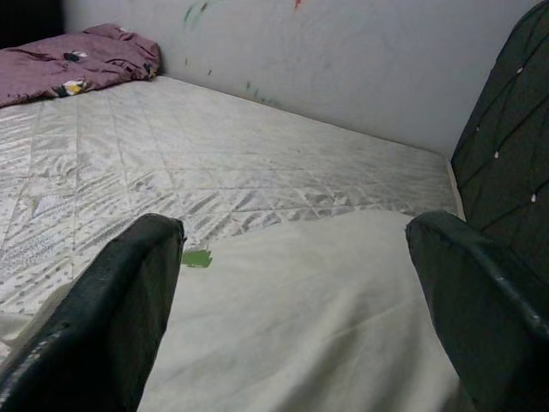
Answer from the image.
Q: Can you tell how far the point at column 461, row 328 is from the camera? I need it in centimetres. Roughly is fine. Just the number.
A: 8
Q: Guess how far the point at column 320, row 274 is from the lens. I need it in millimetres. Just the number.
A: 346
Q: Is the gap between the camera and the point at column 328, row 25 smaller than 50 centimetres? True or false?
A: false
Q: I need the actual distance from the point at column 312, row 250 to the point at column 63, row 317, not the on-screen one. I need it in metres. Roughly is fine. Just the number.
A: 0.34
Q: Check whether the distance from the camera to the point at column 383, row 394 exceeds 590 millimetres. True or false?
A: false
